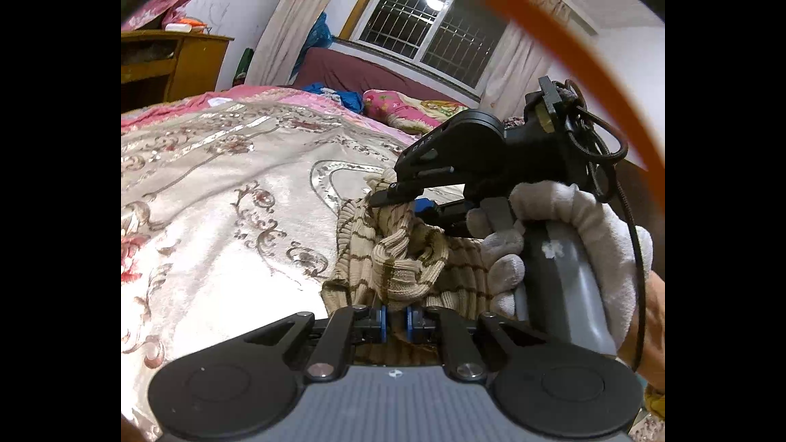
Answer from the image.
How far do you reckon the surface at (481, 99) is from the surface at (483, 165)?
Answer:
215.7 centimeters
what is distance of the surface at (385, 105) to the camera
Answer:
156.8 centimeters
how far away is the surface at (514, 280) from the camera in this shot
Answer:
12.9 centimeters
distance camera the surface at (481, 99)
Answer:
187.0 centimeters
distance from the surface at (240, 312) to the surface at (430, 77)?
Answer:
228.0 centimeters
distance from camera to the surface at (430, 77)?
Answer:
188.1 centimeters
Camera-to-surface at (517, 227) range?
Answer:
14.8 centimeters
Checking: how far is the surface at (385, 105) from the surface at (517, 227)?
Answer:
167.7 centimeters
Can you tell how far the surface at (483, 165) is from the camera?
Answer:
15.9 centimeters
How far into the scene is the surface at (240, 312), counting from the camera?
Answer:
15.0 centimeters
